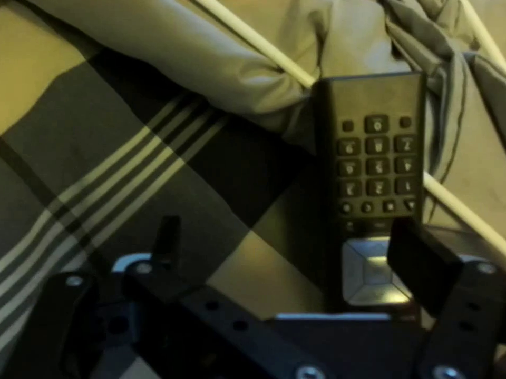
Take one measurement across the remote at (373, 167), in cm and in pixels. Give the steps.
Actual size ≈ 11.1 cm
Endpoints: (367, 75), (382, 305)
Size in pixels = √((382 - 367)² + (305 - 75)²) = 230 px
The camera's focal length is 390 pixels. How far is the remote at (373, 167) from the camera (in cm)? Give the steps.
Depth = focal length · actual size / size in pixels = 390 · 11.1 / 230 = 18.8 cm
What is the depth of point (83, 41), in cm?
26.0
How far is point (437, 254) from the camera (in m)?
0.127
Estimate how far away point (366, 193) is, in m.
0.185
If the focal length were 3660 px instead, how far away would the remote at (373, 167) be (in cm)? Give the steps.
Depth = focal length · actual size / size in pixels = 3660 · 11.1 / 230 = 176.6 cm
